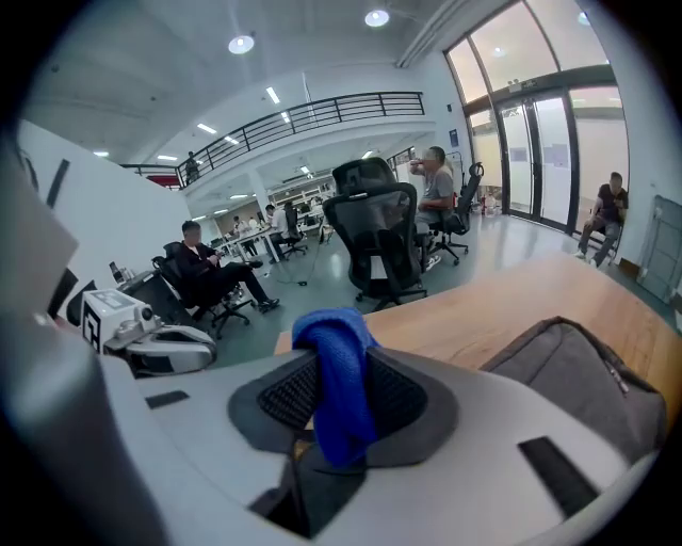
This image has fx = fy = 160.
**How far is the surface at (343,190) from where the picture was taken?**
0.79 m

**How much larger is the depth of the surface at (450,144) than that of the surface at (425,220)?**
1.62 m

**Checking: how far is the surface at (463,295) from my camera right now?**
0.34 m

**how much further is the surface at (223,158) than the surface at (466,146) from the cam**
0.54 m

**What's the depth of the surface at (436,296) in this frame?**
0.37 m

